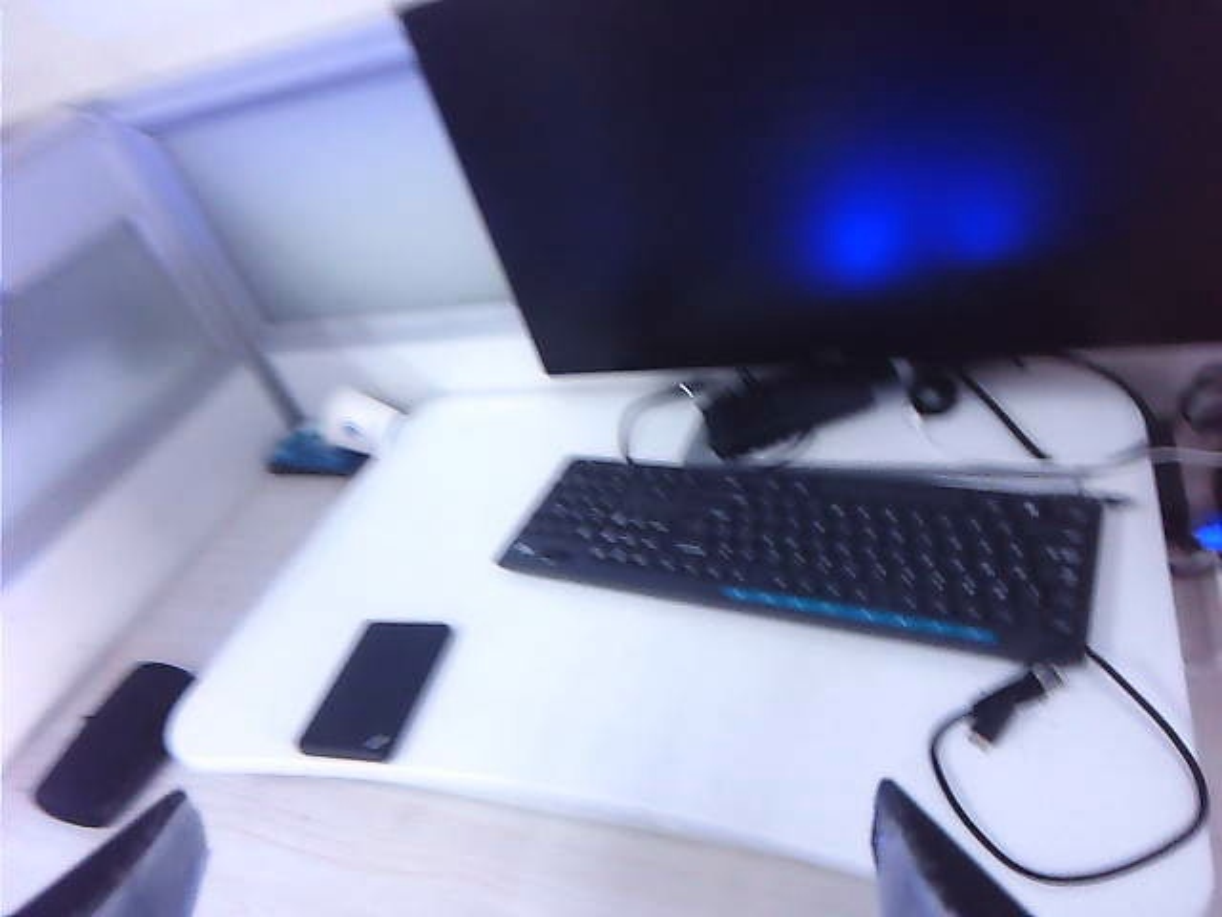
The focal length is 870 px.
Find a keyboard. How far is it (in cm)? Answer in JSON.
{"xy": [986, 572], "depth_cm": 57.0}
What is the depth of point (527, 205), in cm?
70.1
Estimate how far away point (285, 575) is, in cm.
82.5
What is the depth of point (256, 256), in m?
1.002
